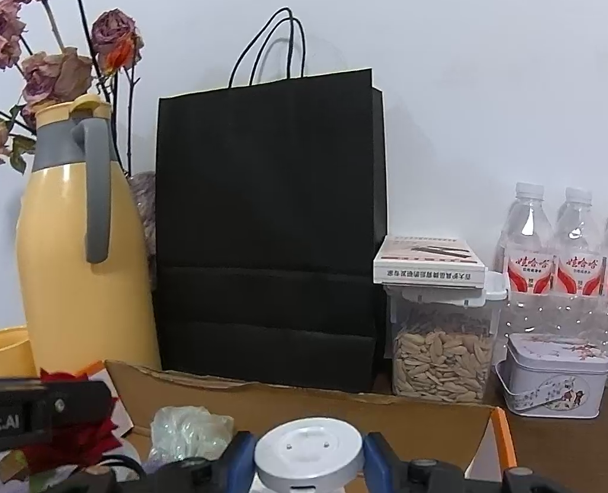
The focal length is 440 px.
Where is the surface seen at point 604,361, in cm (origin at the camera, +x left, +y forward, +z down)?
(-29.4, 34.8, 9.7)

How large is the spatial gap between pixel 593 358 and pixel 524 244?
147 millimetres

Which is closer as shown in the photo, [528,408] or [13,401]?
[13,401]

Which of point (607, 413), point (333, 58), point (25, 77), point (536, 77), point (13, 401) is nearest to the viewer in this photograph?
point (13, 401)

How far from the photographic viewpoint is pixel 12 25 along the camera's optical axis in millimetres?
373

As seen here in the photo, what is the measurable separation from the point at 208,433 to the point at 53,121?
319 millimetres

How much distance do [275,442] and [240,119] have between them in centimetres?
38.4

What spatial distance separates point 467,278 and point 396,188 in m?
0.192

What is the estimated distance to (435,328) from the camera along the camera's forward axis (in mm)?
397

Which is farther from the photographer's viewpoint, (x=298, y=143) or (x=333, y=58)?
(x=333, y=58)

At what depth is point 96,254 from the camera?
349 millimetres

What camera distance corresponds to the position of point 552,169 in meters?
0.460

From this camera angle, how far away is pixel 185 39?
0.567 meters

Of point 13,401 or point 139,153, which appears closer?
point 13,401

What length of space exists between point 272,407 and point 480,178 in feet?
1.172

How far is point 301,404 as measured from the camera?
295 mm

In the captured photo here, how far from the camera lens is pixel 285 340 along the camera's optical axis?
0.453 m

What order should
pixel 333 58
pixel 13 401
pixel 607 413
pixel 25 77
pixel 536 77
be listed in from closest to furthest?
1. pixel 13 401
2. pixel 607 413
3. pixel 25 77
4. pixel 536 77
5. pixel 333 58

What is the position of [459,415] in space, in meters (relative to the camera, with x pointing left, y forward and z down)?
(-0.103, 0.261, 0.108)

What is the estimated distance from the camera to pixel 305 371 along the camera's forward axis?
17.61 inches

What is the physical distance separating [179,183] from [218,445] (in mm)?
303

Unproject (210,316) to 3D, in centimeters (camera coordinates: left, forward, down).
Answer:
(10.4, 47.9, 7.7)

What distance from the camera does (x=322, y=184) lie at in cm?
42.5
